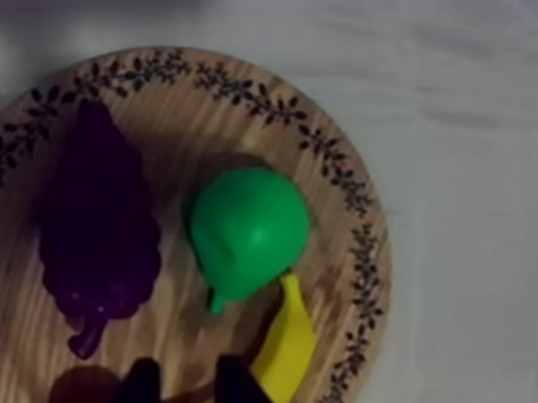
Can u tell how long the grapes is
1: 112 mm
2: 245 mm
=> 1
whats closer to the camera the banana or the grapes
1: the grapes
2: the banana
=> 1
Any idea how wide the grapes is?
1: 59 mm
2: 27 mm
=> 1
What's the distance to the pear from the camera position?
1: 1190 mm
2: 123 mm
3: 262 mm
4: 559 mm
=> 3
